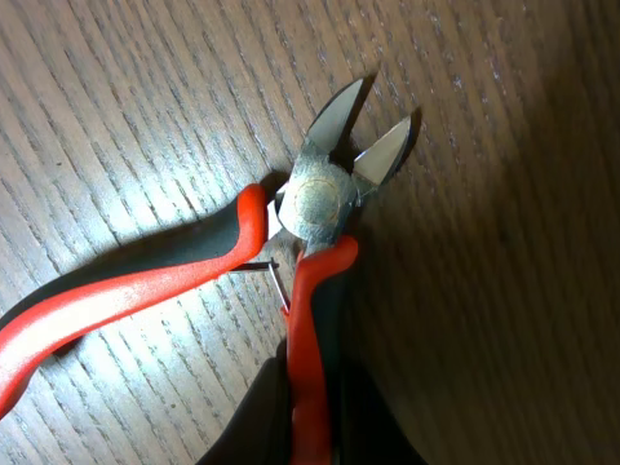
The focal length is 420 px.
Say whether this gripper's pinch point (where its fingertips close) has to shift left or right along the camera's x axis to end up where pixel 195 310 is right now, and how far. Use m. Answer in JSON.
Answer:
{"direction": "left", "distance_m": 0.027}

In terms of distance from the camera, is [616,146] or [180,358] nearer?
[616,146]

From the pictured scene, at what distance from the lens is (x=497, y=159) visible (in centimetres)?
8.0

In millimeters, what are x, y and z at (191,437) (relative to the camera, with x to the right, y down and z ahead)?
(-30, 52, 107)

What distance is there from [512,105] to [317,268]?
48 mm

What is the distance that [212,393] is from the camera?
10.2 centimetres

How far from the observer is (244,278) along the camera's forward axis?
0.093 meters

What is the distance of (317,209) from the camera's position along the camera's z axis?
0.258 ft

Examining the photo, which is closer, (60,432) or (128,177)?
(128,177)

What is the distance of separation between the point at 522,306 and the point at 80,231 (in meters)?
0.097

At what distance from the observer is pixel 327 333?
87 mm

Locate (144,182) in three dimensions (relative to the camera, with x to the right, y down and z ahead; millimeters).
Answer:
(-35, -10, 89)

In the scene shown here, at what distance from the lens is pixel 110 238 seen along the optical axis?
9.3 cm

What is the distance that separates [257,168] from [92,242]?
0.041 metres

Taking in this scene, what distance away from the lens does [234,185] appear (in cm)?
8.7

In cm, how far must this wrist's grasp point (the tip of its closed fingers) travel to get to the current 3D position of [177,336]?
3.4

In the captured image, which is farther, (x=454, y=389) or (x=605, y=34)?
(x=454, y=389)

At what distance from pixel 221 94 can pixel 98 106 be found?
0.084 feet

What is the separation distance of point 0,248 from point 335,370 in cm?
8.1

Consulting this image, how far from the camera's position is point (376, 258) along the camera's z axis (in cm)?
8.8

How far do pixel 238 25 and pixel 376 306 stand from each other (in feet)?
0.207

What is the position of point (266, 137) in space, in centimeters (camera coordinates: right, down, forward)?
(-0.9, -1.9, 8.4)

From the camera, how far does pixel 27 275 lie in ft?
0.321

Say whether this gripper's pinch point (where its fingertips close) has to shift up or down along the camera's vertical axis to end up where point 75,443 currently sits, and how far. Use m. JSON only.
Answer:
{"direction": "down", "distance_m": 0.022}

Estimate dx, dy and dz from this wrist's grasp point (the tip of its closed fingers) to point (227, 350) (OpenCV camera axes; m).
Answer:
(-0.020, -0.007, 0.003)
